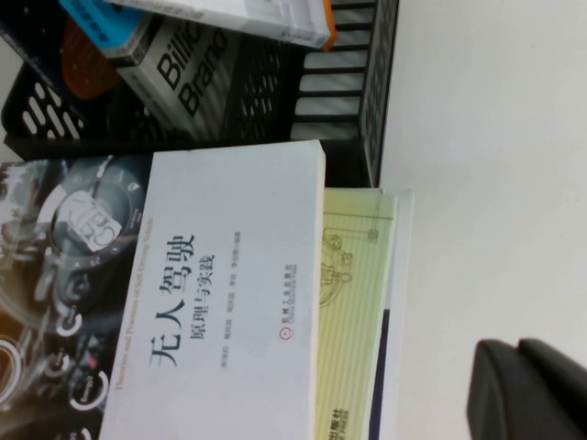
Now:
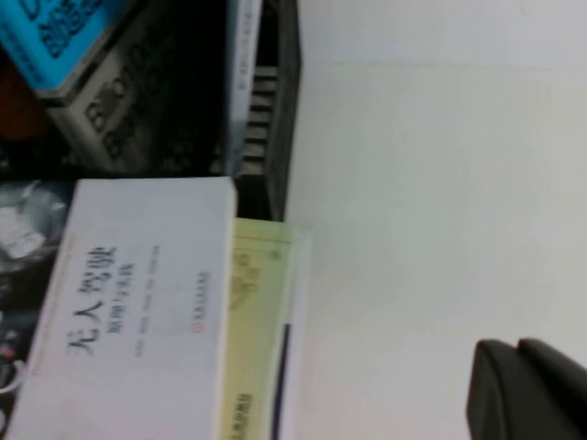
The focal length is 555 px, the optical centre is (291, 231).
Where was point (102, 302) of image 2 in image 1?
[183, 303]
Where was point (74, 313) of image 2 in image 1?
[156, 316]
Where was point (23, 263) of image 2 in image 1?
[101, 257]
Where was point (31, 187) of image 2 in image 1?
[104, 164]
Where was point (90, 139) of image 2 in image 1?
[165, 97]
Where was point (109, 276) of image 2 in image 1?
[190, 271]
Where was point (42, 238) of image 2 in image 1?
[119, 227]
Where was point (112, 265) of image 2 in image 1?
[192, 257]
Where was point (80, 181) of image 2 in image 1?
[154, 154]
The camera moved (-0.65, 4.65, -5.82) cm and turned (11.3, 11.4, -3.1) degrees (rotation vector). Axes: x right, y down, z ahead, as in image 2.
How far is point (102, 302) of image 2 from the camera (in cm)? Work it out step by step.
Same point in image 1: (183, 303)
Lens distortion: small
With the camera's turn undone = (183, 303) rotated by (-11.3, -11.4, 3.1) degrees = (46, 418)
Parallax in y = 418 − 302 = 116 px
Pixels from centre = 418 − 231 = 187 px
Depth = (focal length × move down − pixels from centre × move ahead) / parallax = (555 × 4.65 − 187 × (-5.82)) / 116 = (2580.75 − (-1088.34)) / 116 = 3669.09 / 116 = 31.6 cm
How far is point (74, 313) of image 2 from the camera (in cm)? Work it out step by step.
Same point in image 1: (156, 316)
Lens distortion: small
With the camera's turn undone = (156, 316) rotated by (-11.3, -11.4, 3.1) degrees = (12, 433)
Parallax in y = 433 − 313 = 120 px
Pixels from centre = 433 − 231 = 202 px
Depth = (focal length × move down − pixels from centre × move ahead) / parallax = (555 × 4.65 − 202 × (-5.82)) / 120 = (2580.75 − (-1175.64)) / 120 = 3756.39 / 120 = 31.3 cm
